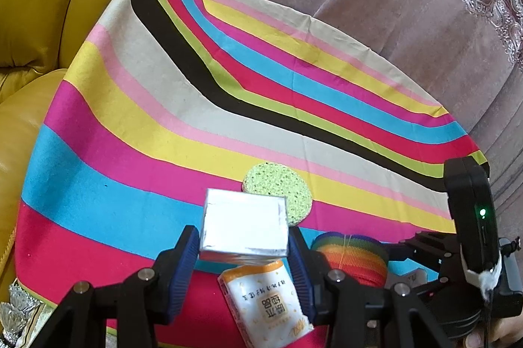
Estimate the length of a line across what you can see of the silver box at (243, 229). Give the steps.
Actual span ≈ 4.2 cm
Opposite edges: (202, 224), (288, 235)
Span in pixels = √((288 − 202)² + (235 − 224)²) = 87 px
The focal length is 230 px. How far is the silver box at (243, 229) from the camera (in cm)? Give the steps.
Distance from the camera = focal length × actual span ÷ span in pixels = 230 × 4.2 ÷ 87 = 11.1 cm
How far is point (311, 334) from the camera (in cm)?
15.6
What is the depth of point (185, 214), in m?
0.202
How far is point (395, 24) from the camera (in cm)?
40.3
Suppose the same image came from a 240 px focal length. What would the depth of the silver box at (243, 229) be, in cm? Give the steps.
Distance from the camera = focal length × actual span ÷ span in pixels = 240 × 4.2 ÷ 87 = 11.6 cm
